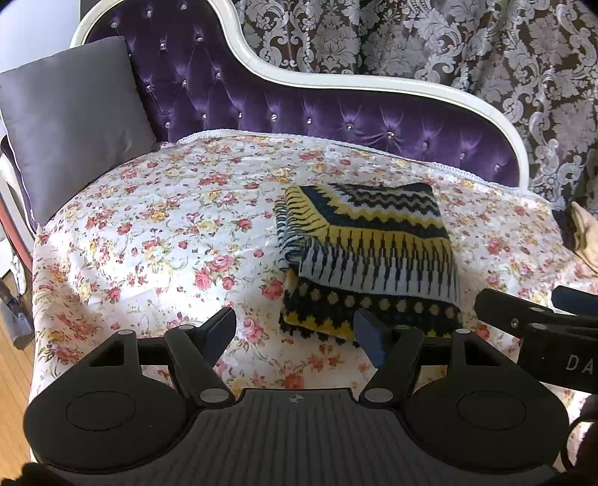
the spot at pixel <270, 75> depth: 609 mm
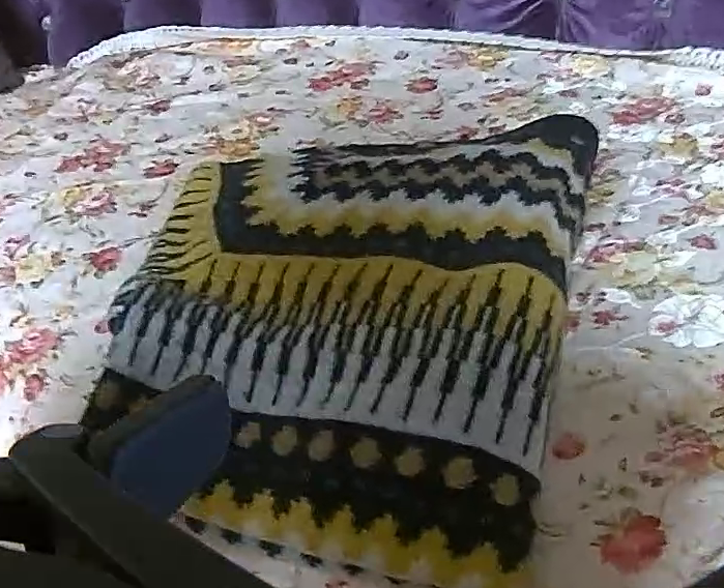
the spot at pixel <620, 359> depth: 328 mm
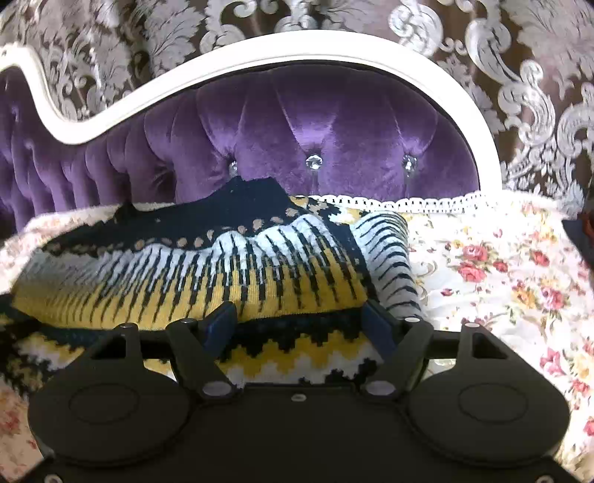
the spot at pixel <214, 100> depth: 271 mm
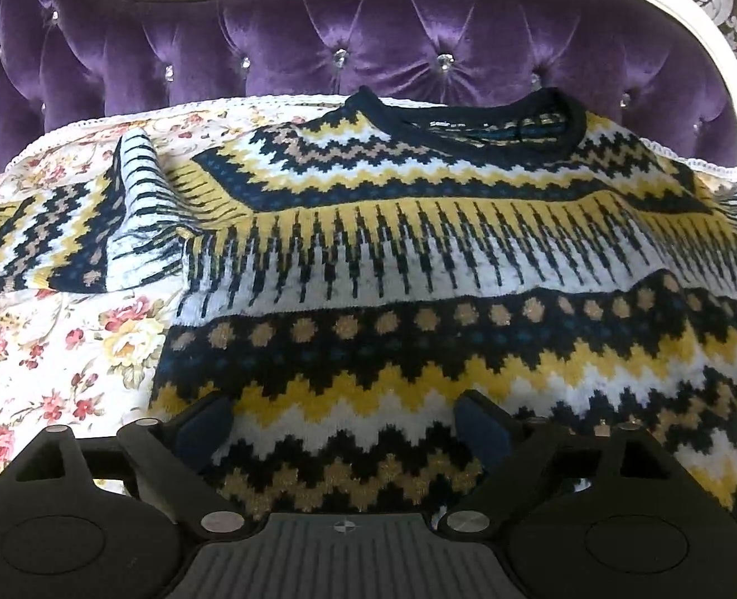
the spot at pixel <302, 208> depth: 228 mm
